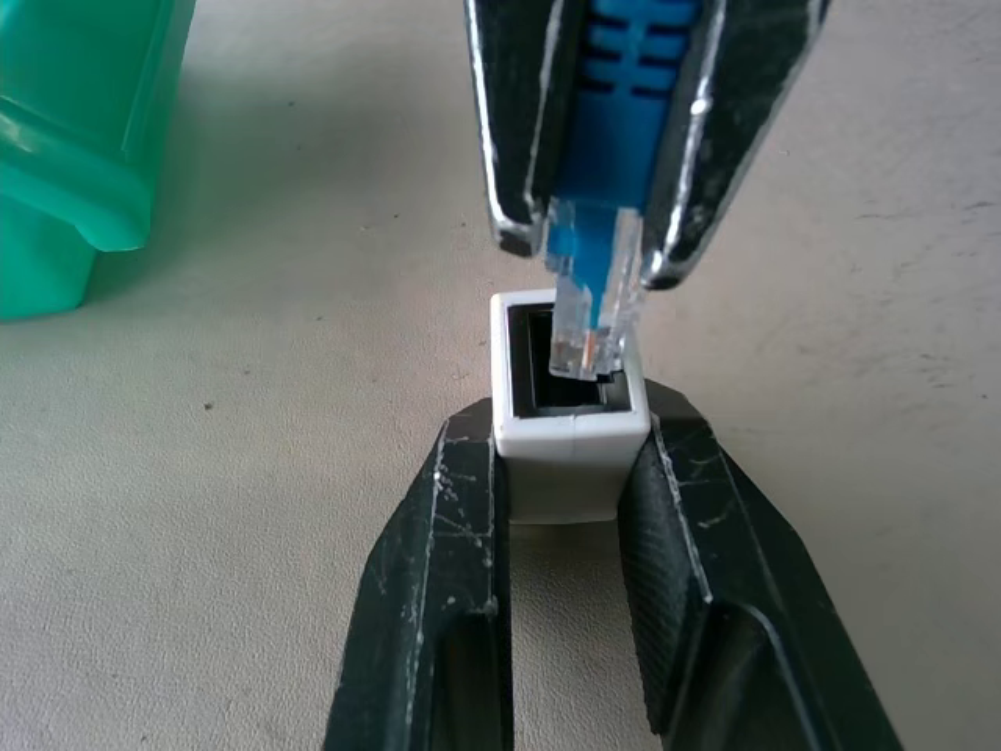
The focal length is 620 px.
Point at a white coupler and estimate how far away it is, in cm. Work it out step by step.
Location: (570, 477)
Edge pixels: (493, 407), (647, 404)
Apparent size = sqrt((647 - 493)^2 + (407 - 404)^2) = 154 px
True size ≈ 1.9 cm
Depth = focal length * true size / apparent size = 620 * 1.9 / 154 = 7.6 cm
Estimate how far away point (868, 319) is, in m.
0.11
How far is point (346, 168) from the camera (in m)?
0.14
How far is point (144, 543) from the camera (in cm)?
9.6
